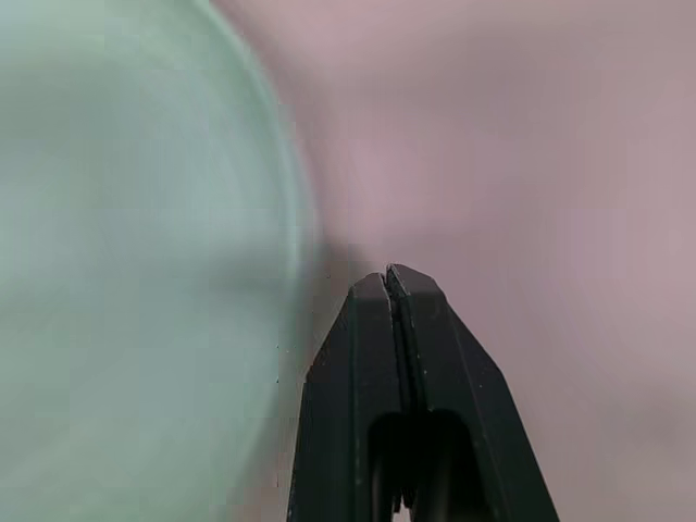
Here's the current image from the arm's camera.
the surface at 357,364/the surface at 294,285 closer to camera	the surface at 357,364
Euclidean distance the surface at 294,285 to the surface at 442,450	5.6 centimeters
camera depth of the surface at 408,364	6.8 centimeters
